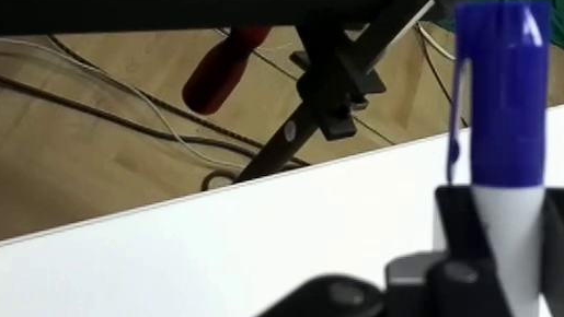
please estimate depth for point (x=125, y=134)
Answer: Approx. 128.9 cm.
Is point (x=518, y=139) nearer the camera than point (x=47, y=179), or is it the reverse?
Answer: Point (x=518, y=139).
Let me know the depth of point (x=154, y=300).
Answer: Approx. 30.4 cm.
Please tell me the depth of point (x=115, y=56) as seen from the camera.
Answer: Approx. 136.7 cm.
